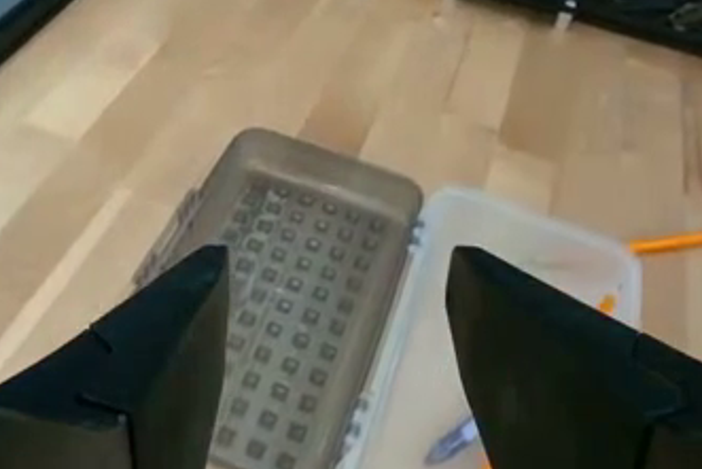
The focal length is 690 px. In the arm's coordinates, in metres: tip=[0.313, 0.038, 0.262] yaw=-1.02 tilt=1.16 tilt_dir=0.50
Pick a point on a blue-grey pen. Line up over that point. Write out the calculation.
Blue-grey pen: pixel (461, 438)
Where the gripper would land: below the image
Gap right in the image: about 0.121 m
Gap up in the image: about 0.100 m
Image right, in the arm's axes = (cos(yaw), sin(yaw)) = (cos(-1.02), sin(-1.02)) = (0.523, -0.852)
Image up, in the arm's axes = (-sin(yaw), cos(yaw)) = (0.852, 0.523)
Move = gap right * image right + gap up * image up = 0.121 * (0.523, -0.852) + 0.100 * (0.852, 0.523) = (0.148, -0.051) m
Target = tip + move = (0.313, 0.038) + (0.148, -0.051) = (0.461, -0.013) m
Distance to move = sqrt(0.148^2 + (-0.051)^2) = 0.157 m
Lined up before moving (within 0.02 m)? 0.157 >= 0.02, so no
